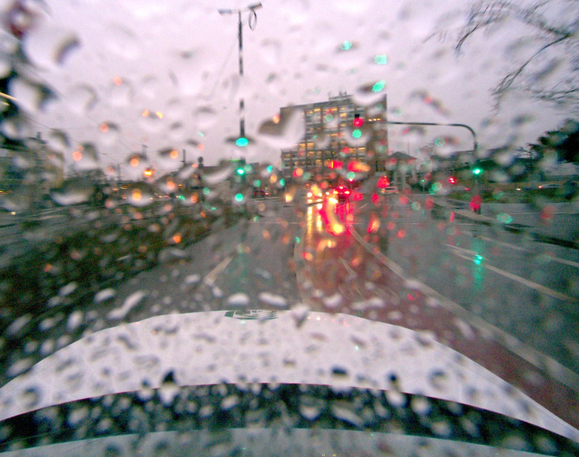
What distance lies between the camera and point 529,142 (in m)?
18.0

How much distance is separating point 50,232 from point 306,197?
63.2ft

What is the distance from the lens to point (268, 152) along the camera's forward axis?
91.5 ft

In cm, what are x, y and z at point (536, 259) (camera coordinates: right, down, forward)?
(531, 61, 795)

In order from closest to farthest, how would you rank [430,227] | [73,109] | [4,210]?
[73,109] → [4,210] → [430,227]

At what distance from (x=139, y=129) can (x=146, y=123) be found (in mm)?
716

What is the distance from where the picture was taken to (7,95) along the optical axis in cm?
402

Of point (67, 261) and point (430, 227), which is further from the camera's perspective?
point (430, 227)

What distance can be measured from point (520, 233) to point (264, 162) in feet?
63.8

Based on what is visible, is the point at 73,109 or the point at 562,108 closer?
the point at 73,109

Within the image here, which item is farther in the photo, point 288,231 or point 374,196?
point 374,196

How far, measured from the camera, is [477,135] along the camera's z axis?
1989 centimetres

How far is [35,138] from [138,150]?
19.3 metres

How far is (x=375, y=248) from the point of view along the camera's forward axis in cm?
880

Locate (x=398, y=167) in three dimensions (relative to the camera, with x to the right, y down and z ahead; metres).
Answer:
(18.21, -10.56, 57.00)

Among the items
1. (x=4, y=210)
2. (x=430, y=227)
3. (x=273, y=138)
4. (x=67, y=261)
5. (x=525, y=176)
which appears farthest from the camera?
(x=525, y=176)

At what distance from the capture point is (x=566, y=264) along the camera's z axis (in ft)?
24.5

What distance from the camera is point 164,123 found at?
864 inches

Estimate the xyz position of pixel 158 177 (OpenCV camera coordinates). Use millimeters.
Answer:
(-9897, -3735, 22614)

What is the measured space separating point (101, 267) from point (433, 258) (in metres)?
6.90

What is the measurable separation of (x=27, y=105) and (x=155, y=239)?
4.41 m

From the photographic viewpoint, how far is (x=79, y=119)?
4546mm

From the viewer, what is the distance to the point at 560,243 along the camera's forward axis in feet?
34.6
